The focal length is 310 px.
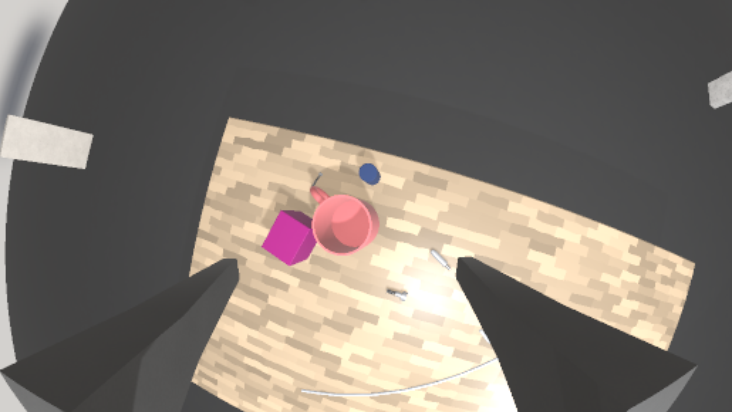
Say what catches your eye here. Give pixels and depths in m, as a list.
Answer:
- plug [439,259]: 0.460 m
- cylinder [370,174]: 0.440 m
- mug [343,223]: 0.490 m
- box [290,237]: 0.423 m

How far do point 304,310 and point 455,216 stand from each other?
0.960ft

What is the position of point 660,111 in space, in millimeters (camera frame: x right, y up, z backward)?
(1585, 507, -1074)

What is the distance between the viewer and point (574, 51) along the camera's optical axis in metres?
1.162

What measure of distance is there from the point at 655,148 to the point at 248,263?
6.033 ft

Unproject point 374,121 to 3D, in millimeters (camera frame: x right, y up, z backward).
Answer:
(38, 362, -1295)

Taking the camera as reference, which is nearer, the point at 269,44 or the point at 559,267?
the point at 559,267

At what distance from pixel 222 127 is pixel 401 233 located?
1287mm

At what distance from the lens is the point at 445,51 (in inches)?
49.58

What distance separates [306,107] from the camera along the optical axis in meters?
1.344

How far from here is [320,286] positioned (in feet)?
1.627

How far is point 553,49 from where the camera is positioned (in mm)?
1181

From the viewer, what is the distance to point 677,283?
0.391 metres

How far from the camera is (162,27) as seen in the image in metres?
1.530

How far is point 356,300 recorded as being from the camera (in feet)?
1.596

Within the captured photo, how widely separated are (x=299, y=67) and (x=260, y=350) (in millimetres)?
1268

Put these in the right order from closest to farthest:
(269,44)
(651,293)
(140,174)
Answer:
1. (651,293)
2. (269,44)
3. (140,174)

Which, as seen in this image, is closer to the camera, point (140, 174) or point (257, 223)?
point (257, 223)
